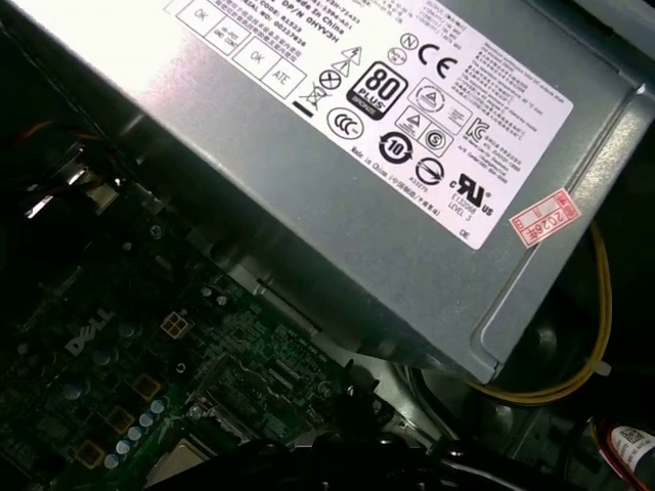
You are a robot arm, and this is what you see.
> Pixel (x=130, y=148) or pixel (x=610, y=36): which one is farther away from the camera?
pixel (x=130, y=148)
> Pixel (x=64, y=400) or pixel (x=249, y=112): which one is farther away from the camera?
pixel (x=64, y=400)
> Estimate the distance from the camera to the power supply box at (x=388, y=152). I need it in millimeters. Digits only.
82
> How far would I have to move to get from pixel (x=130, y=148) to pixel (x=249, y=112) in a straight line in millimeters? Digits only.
79
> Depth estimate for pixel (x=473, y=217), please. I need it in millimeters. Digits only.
81
